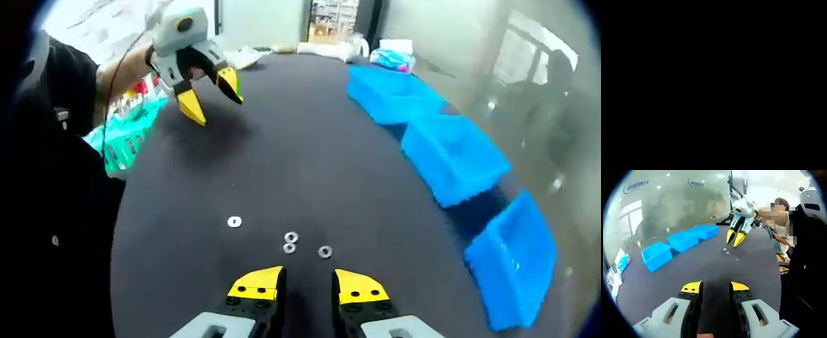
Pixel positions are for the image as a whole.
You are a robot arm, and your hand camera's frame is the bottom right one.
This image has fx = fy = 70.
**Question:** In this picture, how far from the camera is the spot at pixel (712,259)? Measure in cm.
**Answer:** Approximately 24.1 centimeters.

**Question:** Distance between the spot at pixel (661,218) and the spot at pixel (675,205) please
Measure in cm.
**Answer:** They're about 17.2 centimeters apart.

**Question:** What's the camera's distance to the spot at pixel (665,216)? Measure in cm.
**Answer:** Approximately 42.8 centimeters.

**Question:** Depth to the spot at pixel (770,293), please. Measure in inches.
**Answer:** It's about 4.5 inches away.

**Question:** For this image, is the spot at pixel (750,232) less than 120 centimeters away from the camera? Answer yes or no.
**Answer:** Yes

